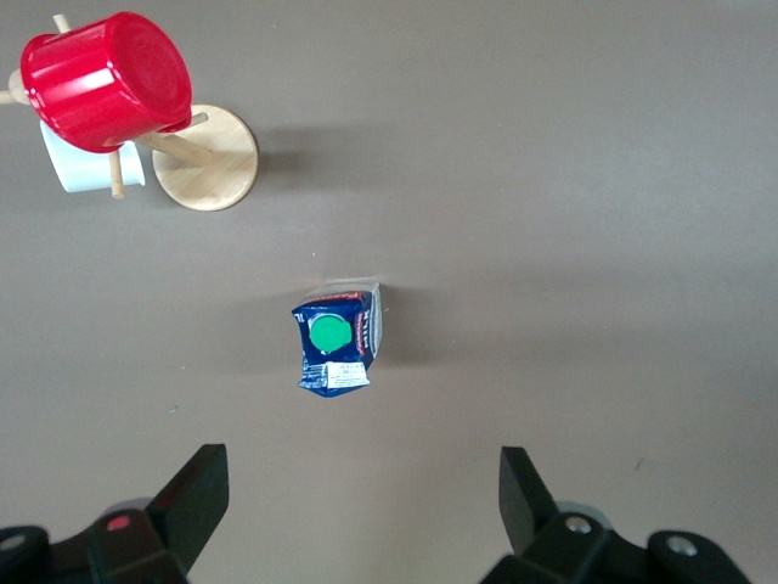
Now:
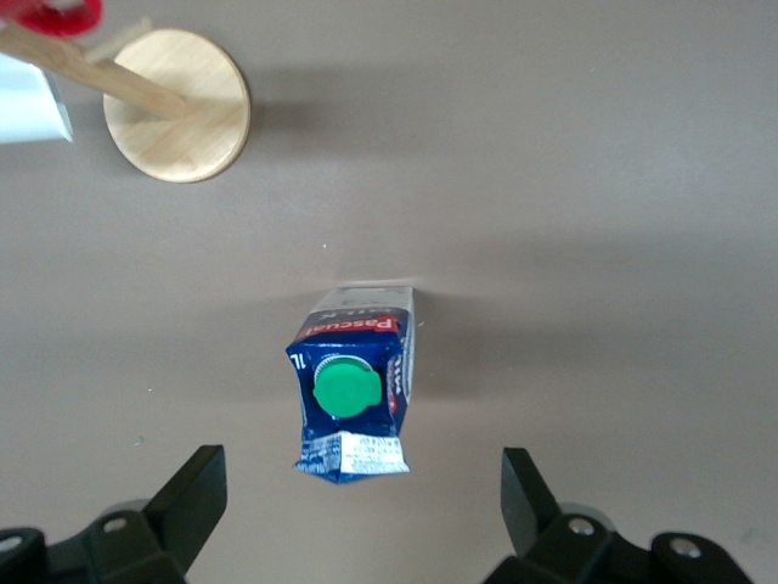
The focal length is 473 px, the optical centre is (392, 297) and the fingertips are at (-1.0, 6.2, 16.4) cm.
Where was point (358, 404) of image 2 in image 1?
[337, 343]
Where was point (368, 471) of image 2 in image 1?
[345, 385]
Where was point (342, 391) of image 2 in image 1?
[327, 335]
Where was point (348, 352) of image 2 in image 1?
[330, 311]
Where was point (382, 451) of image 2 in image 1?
[353, 372]
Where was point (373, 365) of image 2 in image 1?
[346, 319]
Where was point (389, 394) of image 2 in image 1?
[357, 338]
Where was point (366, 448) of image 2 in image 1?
[343, 371]
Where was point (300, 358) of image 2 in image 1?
[301, 316]
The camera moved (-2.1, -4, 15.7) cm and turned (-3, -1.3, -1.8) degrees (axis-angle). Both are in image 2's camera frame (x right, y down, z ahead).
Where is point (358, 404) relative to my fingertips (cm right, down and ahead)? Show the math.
Match in image 1: (337, 343)
Lens distortion: small
Without the rotation = (337, 343) rotated by (3, 1.3, 1.8) degrees = (347, 316)
Disparity in y = 316 - 404 = -88 px
Pixels from centre = 316 - 297 = 19 px
Depth = (focal length × move down - pixels from centre × move ahead) / disparity = (473 × (-4) - 19 × 15.7) / (-88) = (-1892 - 298.3) / (-88) = -2190.3 / (-88) = 24.9 cm
Right of the camera = (x - centre x) × depth / focal length = (358 - 392) × 24.9 / 473 = -1.8 cm
Down from the camera = (y - centre y) × depth / focal length = (404 - 297) × 24.9 / 473 = 5.6 cm
Offset = (right, down, depth) - fingertips = (-1.8, 5.6, 24.9) - (-1.0, 6.2, 16.4) = (-0.8, -0.6, 8.5) cm
Would the fingertips close on that exact spot? no
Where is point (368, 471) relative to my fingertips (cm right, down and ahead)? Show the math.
Match in image 1: (345, 385)
Lens distortion: small
Without the rotation = (345, 385) rotated by (3, 1.3, 1.8) degrees = (354, 358)
Disparity in y = 358 - 471 = -113 px
Pixels from centre = 358 - 297 = 61 px
Depth = (focal length × move down - pixels from centre × move ahead) / disparity = (473 × (-4) - 61 × 15.7) / (-113) = (-1892 - 957.7) / (-113) = -2849.7 / (-113) = 25.2 cm
Right of the camera = (x - centre x) × depth / focal length = (368 - 392) × 25.2 / 473 = -1.3 cm
Down from the camera = (y - centre y) × depth / focal length = (471 - 297) × 25.2 / 473 = 9.3 cm
Offset = (right, down, depth) - fingertips = (-1.3, 9.3, 25.2) - (-1.0, 6.2, 16.4) = (-0.3, 3.1, 8.8) cm
Would the fingertips close on that exact spot? no
